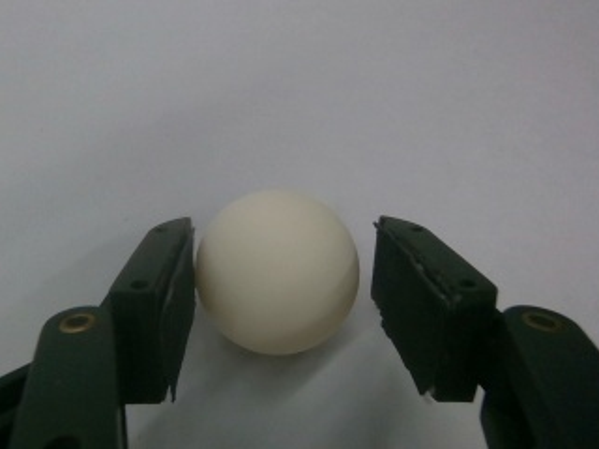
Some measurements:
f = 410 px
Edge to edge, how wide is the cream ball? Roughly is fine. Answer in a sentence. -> Edge to edge, the cream ball spans 3 centimeters.
